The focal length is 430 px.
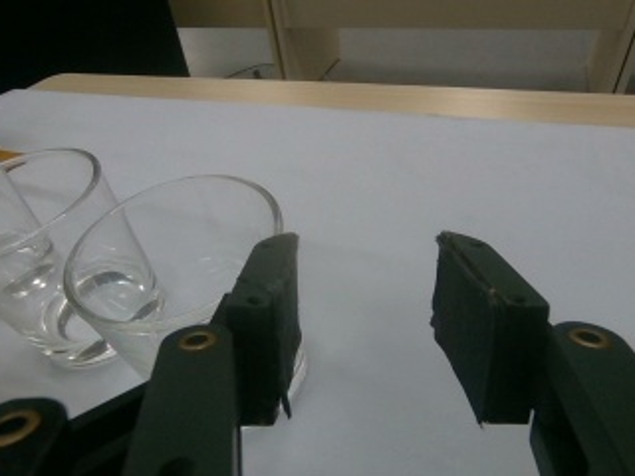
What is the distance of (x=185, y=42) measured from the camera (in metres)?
2.717

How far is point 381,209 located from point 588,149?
154 millimetres

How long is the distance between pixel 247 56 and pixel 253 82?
6.978 feet

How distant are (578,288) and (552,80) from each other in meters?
1.951

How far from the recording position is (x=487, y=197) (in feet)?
0.887

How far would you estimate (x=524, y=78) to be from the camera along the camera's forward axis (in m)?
1.849

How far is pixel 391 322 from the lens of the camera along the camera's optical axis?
211 millimetres

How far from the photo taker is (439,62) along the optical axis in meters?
2.080

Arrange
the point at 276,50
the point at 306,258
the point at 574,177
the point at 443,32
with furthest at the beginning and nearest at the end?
1. the point at 443,32
2. the point at 276,50
3. the point at 574,177
4. the point at 306,258

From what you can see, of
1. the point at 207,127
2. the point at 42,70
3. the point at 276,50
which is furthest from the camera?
the point at 276,50

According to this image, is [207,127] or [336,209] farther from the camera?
[207,127]

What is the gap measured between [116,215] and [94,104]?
373mm

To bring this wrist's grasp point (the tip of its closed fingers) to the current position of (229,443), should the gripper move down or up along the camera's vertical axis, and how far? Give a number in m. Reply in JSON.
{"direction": "down", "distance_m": 0.018}

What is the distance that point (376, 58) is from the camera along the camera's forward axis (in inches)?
86.55

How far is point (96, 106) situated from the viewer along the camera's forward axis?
0.465 metres

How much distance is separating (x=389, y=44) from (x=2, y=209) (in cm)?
238.8

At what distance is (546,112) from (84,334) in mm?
385

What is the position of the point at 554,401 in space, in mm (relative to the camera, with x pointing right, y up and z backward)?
(36, -25, -65)

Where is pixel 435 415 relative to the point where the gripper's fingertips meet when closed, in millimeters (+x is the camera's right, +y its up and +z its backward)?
(36, -66, -63)

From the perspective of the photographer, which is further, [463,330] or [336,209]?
[336,209]

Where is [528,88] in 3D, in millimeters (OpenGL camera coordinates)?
(891, 632, -1786)

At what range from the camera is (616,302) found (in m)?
0.202

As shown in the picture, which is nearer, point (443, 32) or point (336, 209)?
point (336, 209)

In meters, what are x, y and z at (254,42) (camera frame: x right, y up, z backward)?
(-0.370, 1.161, -2.568)

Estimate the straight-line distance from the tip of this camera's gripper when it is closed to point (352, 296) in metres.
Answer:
0.116

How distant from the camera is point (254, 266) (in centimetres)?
9.0

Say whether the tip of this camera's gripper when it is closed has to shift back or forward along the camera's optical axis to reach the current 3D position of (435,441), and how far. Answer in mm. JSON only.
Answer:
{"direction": "forward", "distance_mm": 56}
